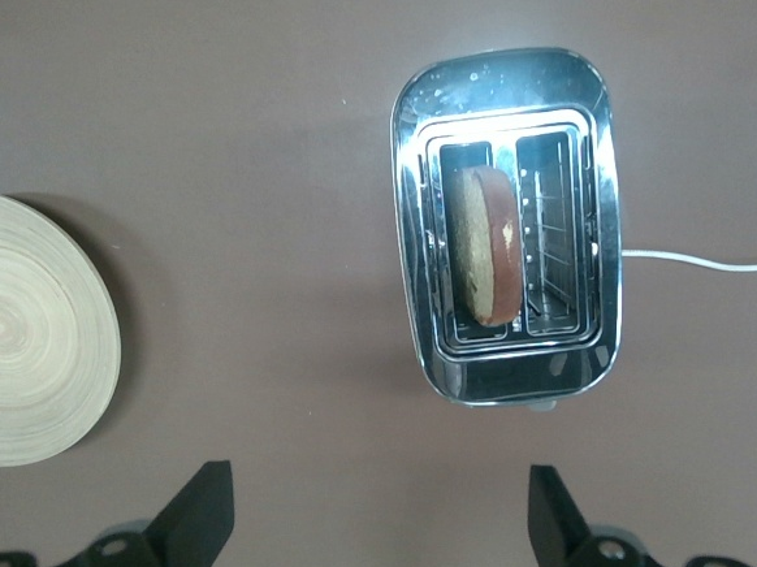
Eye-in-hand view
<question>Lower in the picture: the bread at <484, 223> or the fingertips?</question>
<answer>In the picture, the fingertips appear lower than the bread at <484, 223>.</answer>
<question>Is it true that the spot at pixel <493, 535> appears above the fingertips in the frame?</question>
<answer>No.</answer>
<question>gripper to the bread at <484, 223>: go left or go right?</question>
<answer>Right, judging by the image.</answer>
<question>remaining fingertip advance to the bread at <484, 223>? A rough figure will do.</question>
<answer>Looks like 16 cm.</answer>
